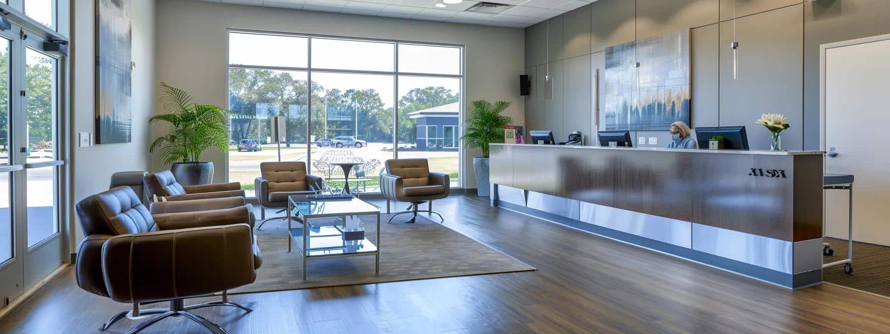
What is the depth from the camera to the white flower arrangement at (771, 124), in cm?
460.5
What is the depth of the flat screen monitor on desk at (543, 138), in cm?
756.2
